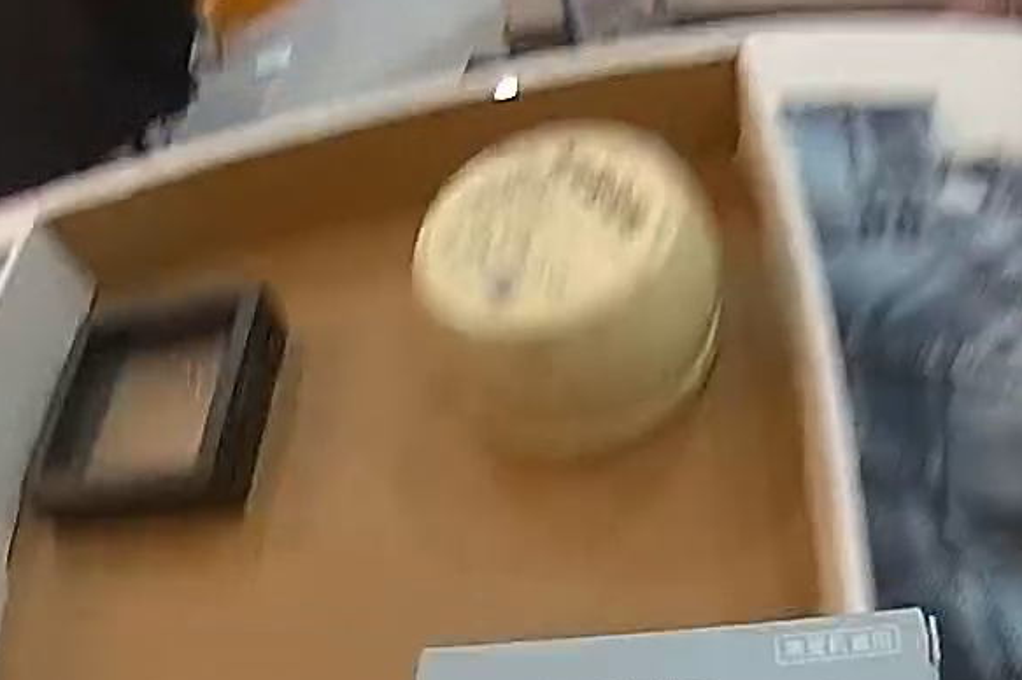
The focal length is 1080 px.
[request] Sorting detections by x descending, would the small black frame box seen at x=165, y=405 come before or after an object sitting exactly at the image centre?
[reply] after
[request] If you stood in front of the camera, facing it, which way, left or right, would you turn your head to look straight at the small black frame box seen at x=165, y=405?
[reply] right
